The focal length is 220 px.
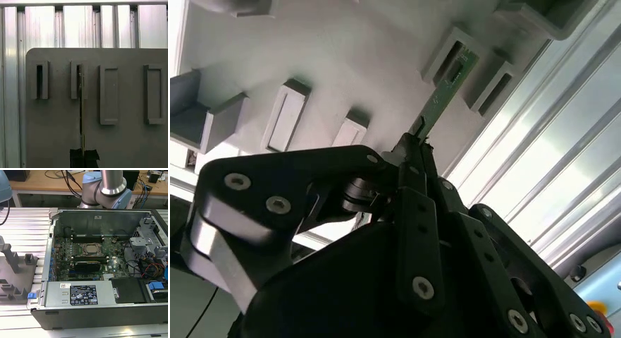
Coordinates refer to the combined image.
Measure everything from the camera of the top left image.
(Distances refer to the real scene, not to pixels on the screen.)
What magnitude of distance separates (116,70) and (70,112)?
6.2 cm

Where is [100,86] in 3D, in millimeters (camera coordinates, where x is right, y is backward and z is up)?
(16, -212, -2)

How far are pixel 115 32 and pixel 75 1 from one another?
0.053 meters

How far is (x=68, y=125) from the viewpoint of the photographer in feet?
0.712

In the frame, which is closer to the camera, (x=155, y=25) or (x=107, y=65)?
(x=107, y=65)

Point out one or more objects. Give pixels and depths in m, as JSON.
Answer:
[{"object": "grey plate", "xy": [53, 138], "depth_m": 0.216}]

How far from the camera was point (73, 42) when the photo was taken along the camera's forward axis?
0.735 ft

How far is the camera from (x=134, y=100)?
0.729 ft

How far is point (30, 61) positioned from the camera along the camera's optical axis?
0.215 m

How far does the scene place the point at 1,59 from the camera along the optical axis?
0.220 meters

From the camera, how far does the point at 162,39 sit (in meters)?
0.233

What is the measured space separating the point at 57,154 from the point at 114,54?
0.116 meters

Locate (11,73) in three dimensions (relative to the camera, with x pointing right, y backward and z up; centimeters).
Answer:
(-7.6, -22.0, 1.1)

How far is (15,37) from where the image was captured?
0.220 meters

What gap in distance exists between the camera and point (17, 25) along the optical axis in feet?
0.723

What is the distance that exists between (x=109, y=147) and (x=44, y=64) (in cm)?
10.6
